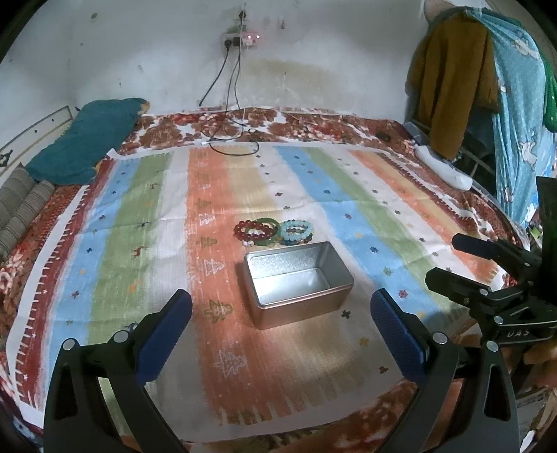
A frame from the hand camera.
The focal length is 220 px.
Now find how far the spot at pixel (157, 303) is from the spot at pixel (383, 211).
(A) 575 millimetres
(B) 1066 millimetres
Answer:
(A)
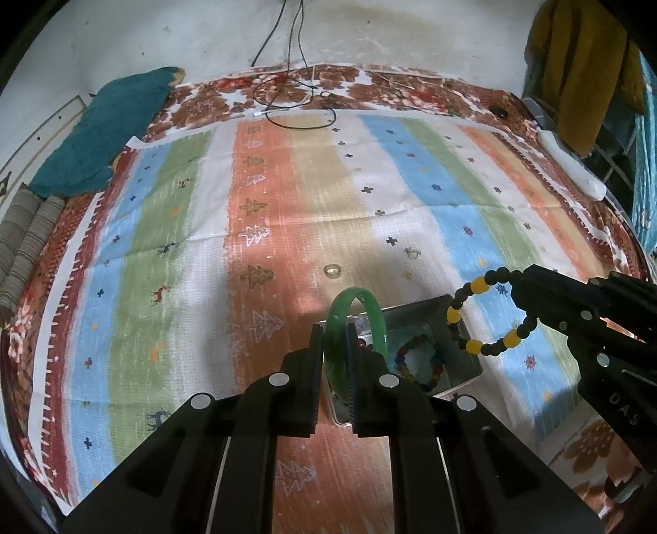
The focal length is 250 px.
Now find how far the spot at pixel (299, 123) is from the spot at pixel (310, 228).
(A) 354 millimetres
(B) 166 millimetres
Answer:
(A)
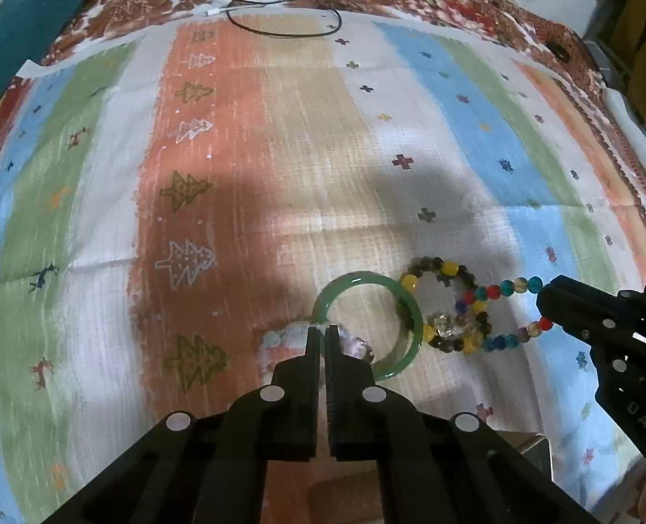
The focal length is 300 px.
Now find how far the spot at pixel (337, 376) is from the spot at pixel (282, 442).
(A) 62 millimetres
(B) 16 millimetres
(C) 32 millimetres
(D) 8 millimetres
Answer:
(C)
